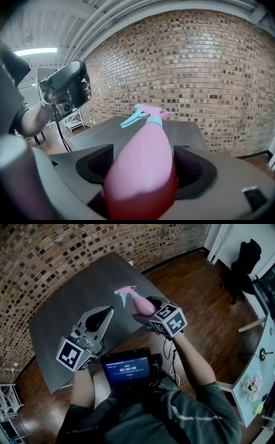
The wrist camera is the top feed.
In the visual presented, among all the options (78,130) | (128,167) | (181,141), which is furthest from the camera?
(78,130)

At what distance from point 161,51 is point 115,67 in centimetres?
81.7

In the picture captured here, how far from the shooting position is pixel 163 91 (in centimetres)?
87.3

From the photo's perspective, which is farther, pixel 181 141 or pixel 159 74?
pixel 159 74

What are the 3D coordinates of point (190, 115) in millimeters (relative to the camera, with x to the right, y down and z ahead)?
(667, 65, 770)

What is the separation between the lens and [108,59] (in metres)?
1.192

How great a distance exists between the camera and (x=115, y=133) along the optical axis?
694 millimetres

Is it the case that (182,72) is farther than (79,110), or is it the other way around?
(79,110)

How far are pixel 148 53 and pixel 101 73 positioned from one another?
1.079m

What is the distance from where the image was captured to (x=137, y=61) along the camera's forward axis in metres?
0.937

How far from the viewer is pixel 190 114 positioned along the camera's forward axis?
0.770 m

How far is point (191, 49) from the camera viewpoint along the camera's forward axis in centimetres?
55.4

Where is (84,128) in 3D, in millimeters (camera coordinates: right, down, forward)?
(-2109, 745, 2470)

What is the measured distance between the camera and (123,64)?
3.484ft

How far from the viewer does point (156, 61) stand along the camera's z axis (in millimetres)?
804

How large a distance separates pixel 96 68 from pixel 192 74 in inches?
74.22

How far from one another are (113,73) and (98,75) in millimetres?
525

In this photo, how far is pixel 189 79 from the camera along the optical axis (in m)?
0.675

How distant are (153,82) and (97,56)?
1497mm

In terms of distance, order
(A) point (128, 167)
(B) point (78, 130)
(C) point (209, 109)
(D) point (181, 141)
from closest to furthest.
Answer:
(A) point (128, 167)
(D) point (181, 141)
(C) point (209, 109)
(B) point (78, 130)

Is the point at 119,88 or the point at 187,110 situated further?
the point at 119,88

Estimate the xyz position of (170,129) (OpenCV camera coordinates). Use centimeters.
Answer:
(31.9, 19.7, 65.2)

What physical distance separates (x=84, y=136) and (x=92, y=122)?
1775 mm
